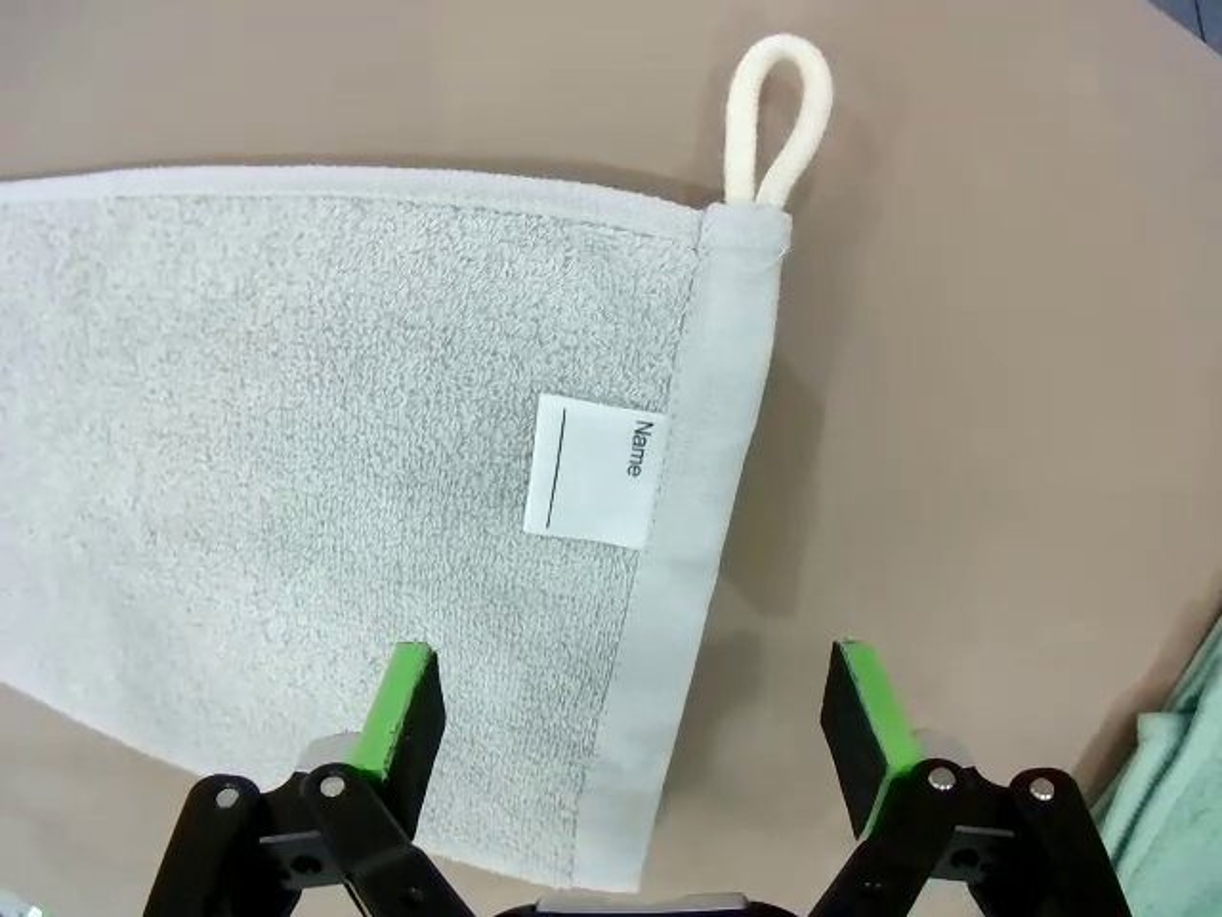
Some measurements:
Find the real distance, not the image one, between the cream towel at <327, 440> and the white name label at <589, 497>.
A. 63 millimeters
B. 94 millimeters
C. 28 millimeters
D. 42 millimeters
A

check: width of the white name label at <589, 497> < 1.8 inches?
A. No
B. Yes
B

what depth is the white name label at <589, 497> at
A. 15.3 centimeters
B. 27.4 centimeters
A

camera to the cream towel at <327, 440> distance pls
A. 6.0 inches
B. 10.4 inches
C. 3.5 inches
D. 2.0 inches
A

